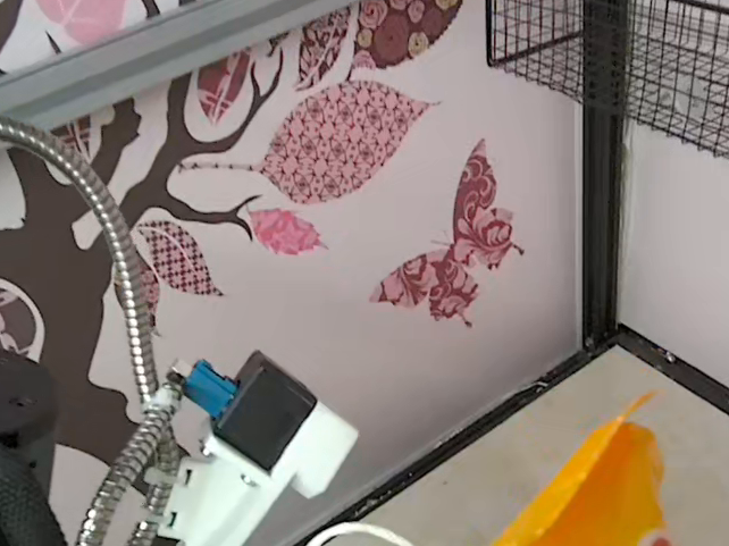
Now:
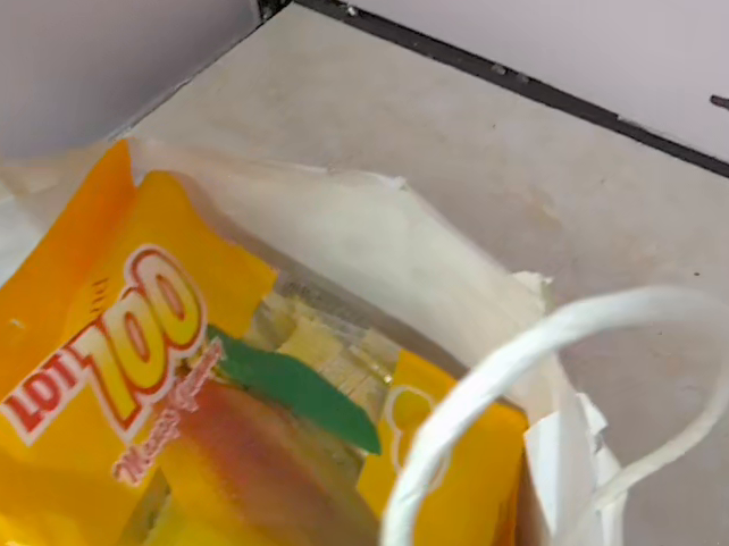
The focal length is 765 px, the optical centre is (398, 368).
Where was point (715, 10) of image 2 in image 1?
out of view
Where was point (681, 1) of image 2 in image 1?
out of view
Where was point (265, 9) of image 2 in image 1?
[588, 339]
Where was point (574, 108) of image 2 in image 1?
out of view
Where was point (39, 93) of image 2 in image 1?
[405, 404]
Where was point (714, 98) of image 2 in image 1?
out of view
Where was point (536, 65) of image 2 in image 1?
out of view
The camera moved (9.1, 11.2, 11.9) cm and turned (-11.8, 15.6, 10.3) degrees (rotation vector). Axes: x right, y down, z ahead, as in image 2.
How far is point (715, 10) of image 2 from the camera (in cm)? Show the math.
Match in image 1: out of view, so can't triangulate
Depth by eye ≈ 56.2 cm
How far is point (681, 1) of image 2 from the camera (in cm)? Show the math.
Match in image 1: out of view, so can't triangulate
Depth by eye ≈ 57.1 cm
